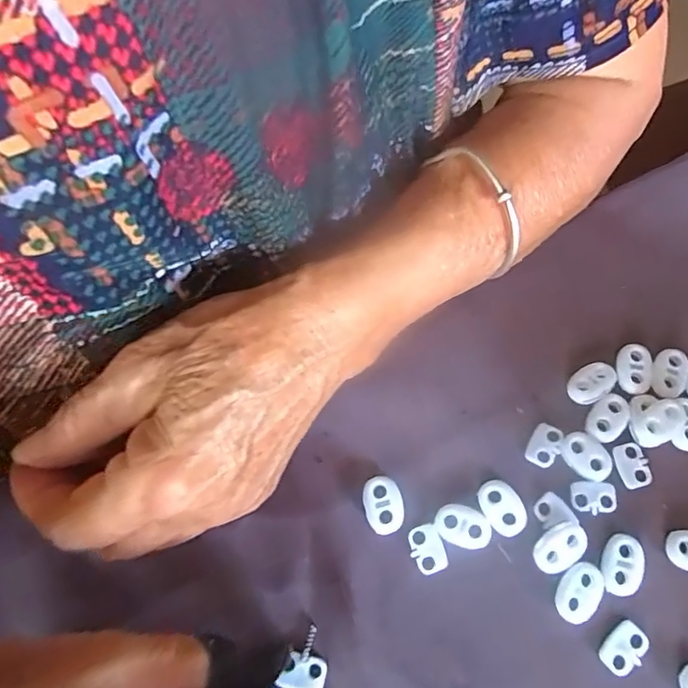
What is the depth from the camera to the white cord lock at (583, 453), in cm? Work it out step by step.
Edge pixels: (566, 435), (608, 477)
Physical size across the line of sight: about 2.4 cm
Size in the image = sqrt((608 - 566)^2 + (477 - 435)^2) = 59 px
Focal length: about 530 px
Depth = focal length * physical size / size in the image = 530 * 2.4 / 59 = 21.6 cm
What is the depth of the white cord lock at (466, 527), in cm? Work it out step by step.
Edge pixels: (434, 527), (491, 527)
Physical size across the line of sight: about 2.2 cm
Size in the image = 491 - 434 = 57 px
Depth = focal length * physical size / size in the image = 530 * 2.2 / 57 = 20.5 cm
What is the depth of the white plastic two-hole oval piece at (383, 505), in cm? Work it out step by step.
Edge pixels: (383, 476), (383, 535)
Physical size across the line of sight: about 2.4 cm
Size in the image = 535 - 476 = 59 px
Depth = focal length * physical size / size in the image = 530 * 2.4 / 59 = 21.6 cm
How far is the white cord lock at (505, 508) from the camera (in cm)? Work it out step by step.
Edge pixels: (486, 482), (519, 533)
Physical size across the line of sight: about 2.4 cm
Size in the image = sqrt((519 - 486)^2 + (533 - 482)^2) = 61 px
Depth = focal length * physical size / size in the image = 530 * 2.4 / 61 = 20.9 cm
